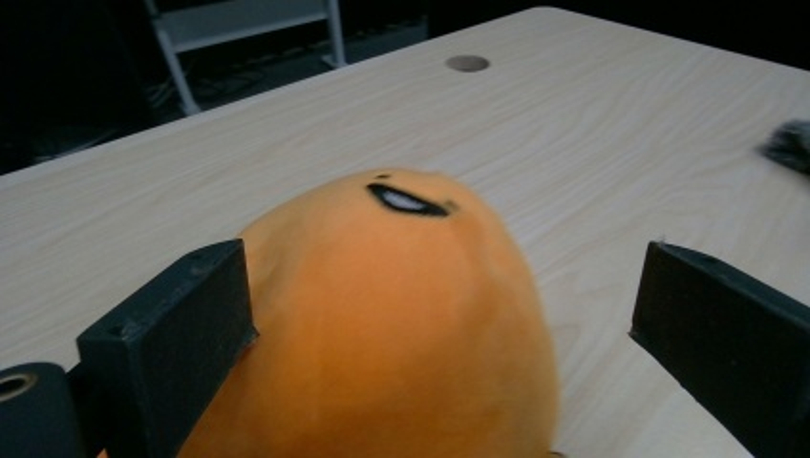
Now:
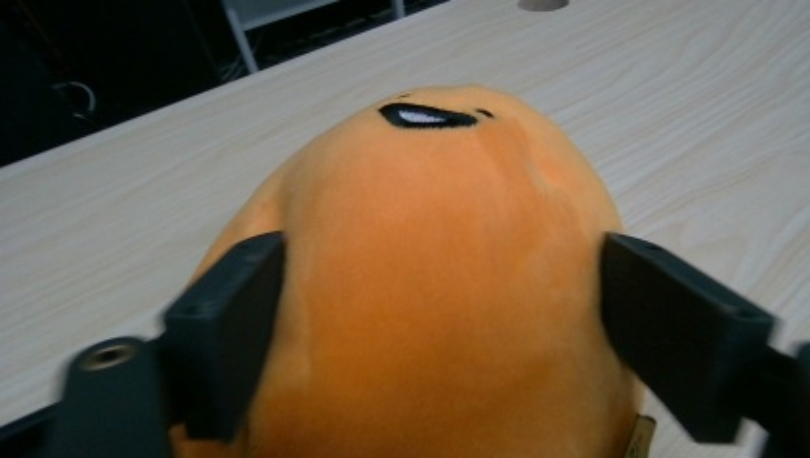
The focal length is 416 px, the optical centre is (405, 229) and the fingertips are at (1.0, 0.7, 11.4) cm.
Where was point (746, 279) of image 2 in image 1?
[621, 320]
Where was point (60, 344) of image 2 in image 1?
out of view
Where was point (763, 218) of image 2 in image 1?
[636, 267]
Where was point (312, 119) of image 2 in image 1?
[252, 165]
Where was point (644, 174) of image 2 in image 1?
[548, 228]
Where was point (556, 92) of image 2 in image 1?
[477, 149]
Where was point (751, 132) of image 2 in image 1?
[630, 193]
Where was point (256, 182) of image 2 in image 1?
[204, 230]
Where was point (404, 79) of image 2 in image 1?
[341, 129]
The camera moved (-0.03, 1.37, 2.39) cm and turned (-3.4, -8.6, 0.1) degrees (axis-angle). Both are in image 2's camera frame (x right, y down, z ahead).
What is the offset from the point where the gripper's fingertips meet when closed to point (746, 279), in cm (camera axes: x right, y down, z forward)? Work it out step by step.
Match in image 1: (621, 320)
Lens distortion: small
Without the rotation = (621, 320) rotated by (3.4, 8.6, -0.1) degrees = (705, 301)
Parallax in x = 705 - 746 = -41 px
Pixels from centre = 705 - 405 = 300 px
Depth = (focal length * move right - pixels from centre * move ahead) / parallax = (416 * (-0.03) - 300 * 2.39) / (-41) = (-12.48 - 717) / (-41) = -729.48 / (-41) = 17.8 cm
Right of the camera ~ 14.8 cm
Down from the camera ~ 2.2 cm
Offset = (right, down, depth) - fingertips = (14.8, 2.2, 17.8) - (1.0, 0.7, 11.4) = (13.8, 1.5, 6.4) cm
Between the fingers? no
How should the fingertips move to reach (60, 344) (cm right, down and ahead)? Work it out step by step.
Match in image 1: out of view, so can't triangulate
Depth by eye ~ 20.0 cm
Right of the camera ~ -16.8 cm
Down from the camera ~ 5.6 cm
Offset = (right, down, depth) - fingertips = (-16.8, 5.6, 20.0) - (1.0, 0.7, 11.4) = (-17.8, 4.9, 8.6) cm
Between the fingers? no
